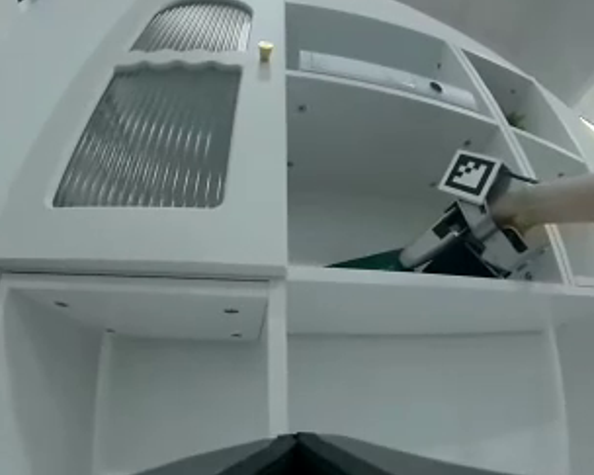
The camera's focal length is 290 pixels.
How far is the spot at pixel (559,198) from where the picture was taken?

0.278 m

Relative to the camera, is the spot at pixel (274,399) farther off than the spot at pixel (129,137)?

no

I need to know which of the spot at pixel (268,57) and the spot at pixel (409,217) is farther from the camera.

the spot at pixel (409,217)

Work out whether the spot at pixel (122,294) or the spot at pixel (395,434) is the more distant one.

the spot at pixel (395,434)

